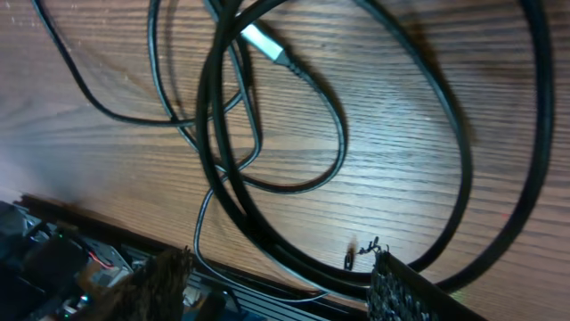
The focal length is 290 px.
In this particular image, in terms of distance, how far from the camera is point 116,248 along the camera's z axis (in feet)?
1.298

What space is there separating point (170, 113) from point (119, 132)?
0.081m

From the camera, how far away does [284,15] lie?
0.445 ft

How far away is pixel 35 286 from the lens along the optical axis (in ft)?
1.185

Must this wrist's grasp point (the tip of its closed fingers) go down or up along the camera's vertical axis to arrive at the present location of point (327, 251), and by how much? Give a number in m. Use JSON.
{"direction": "down", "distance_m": 0.044}

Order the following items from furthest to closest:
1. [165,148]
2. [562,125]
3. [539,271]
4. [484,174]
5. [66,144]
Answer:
1. [66,144]
2. [165,148]
3. [539,271]
4. [484,174]
5. [562,125]

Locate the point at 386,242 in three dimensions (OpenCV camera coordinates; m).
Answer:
(0.075, 0.061, 0.210)

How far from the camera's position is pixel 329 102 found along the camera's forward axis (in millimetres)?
153

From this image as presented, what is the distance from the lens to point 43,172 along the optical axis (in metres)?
0.390

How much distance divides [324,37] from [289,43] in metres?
0.019

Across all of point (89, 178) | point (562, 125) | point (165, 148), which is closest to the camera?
point (562, 125)

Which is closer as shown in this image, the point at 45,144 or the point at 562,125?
the point at 562,125

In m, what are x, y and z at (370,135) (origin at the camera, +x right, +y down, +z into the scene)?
(0.049, -0.013, 0.158)

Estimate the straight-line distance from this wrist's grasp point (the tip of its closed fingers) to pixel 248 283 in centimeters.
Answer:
26.5

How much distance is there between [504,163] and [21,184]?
61.5cm

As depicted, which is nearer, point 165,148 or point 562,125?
point 562,125

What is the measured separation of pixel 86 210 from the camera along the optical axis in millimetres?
418

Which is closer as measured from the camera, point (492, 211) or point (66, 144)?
point (492, 211)

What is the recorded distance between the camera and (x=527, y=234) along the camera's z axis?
0.159m

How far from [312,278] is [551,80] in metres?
0.119

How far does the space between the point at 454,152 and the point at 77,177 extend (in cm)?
40.1

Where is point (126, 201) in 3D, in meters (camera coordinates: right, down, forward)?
(-0.185, 0.051, 0.342)

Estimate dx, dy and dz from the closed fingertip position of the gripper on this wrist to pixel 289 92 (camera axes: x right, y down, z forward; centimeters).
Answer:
(0.4, -7.2, 6.6)

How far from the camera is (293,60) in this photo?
147 millimetres

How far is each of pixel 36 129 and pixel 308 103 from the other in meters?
0.325

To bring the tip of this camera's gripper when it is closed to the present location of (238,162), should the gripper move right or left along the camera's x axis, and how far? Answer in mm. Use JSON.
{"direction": "left", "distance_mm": 33}

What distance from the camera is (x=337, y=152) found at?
0.174 meters
